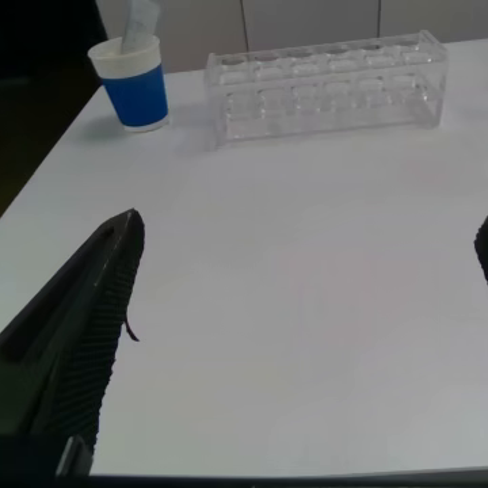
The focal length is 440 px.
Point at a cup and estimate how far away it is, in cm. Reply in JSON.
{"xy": [128, 69], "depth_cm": 46.4}
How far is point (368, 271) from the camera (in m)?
0.311
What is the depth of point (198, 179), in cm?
42.7
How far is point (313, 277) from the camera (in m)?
0.313
